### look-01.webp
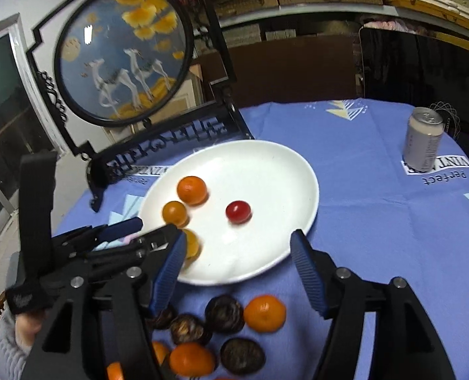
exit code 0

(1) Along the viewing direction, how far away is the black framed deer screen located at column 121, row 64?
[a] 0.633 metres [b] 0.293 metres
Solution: b
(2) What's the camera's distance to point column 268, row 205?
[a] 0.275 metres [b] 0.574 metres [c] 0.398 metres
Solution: a
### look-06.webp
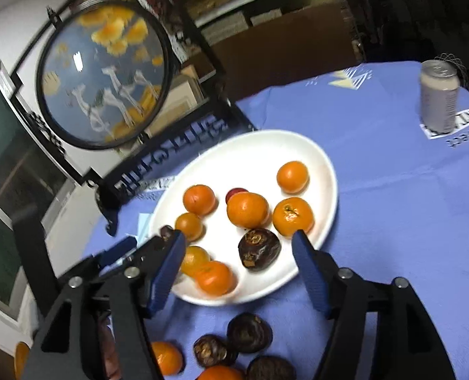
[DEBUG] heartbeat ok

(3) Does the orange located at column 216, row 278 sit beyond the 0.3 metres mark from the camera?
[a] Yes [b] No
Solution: b
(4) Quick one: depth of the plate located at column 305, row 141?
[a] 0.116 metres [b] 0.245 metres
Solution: b
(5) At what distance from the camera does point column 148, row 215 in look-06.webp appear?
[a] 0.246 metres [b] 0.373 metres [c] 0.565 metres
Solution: b
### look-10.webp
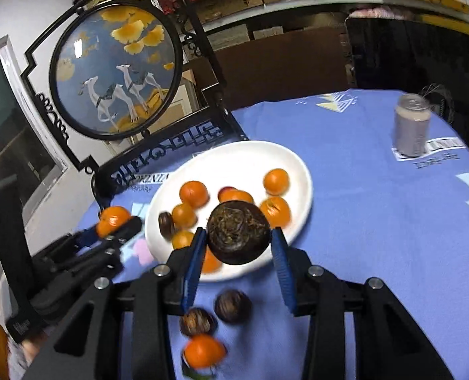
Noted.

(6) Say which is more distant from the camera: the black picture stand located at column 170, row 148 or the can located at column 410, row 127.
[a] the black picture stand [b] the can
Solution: a
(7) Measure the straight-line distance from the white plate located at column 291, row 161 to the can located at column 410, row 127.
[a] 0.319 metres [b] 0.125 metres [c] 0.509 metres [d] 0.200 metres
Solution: d
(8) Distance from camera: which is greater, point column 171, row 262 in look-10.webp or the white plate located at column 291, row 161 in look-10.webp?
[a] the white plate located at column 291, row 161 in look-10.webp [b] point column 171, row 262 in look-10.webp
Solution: a
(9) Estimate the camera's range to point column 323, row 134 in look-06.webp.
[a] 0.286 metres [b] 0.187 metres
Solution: a
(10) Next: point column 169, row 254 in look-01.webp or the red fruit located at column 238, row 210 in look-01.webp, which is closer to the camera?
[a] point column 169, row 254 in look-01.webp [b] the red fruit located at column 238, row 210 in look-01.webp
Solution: a
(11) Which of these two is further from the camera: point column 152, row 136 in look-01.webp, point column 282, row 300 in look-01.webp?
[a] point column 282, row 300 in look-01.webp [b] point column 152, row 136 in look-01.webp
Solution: b
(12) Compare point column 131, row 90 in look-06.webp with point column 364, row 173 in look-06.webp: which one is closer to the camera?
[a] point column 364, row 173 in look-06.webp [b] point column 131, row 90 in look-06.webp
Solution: a
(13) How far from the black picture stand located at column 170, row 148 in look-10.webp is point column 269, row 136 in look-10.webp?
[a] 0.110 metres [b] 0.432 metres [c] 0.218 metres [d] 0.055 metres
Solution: c
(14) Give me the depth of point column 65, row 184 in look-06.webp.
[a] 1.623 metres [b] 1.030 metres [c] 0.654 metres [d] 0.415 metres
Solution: b
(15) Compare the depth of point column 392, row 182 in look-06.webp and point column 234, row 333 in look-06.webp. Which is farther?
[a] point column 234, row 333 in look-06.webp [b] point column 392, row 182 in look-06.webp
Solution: b
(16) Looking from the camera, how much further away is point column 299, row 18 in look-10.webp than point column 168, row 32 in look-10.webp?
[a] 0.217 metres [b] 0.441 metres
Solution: b
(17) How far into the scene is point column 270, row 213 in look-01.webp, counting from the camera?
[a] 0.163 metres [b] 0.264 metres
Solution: b
